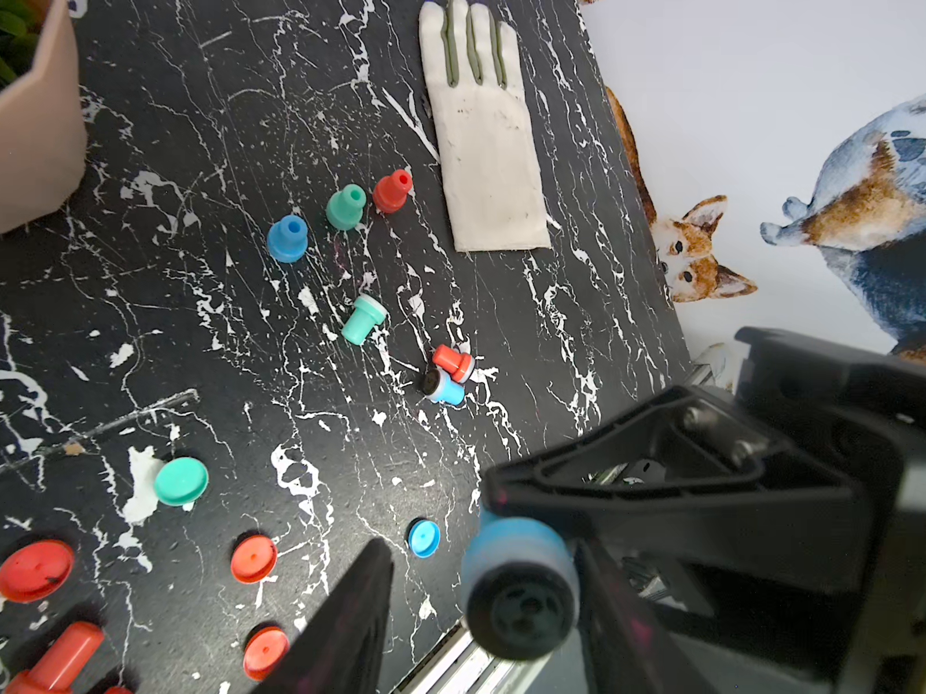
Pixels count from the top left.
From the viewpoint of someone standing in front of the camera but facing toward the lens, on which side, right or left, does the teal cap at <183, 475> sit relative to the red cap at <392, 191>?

right

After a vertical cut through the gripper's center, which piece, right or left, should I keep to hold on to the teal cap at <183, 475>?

left

